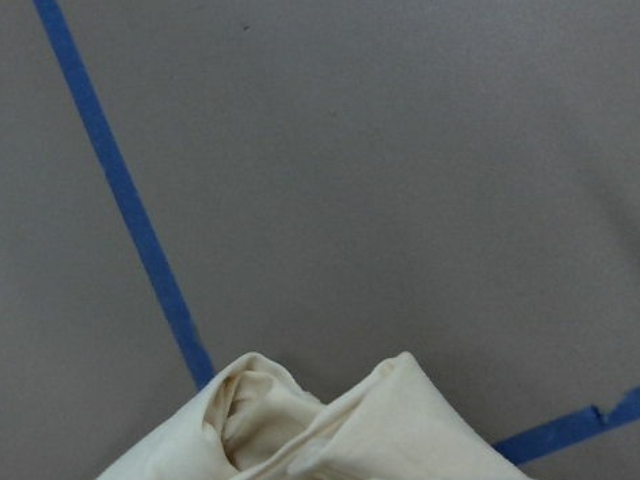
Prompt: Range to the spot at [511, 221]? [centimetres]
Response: 22.3 cm

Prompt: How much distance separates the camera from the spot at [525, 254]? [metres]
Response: 0.221 m

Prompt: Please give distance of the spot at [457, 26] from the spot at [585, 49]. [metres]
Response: 0.045 m

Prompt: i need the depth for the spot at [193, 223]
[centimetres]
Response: 25.1 cm

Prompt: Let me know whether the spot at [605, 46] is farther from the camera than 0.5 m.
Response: no

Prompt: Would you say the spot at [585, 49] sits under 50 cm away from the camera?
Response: yes

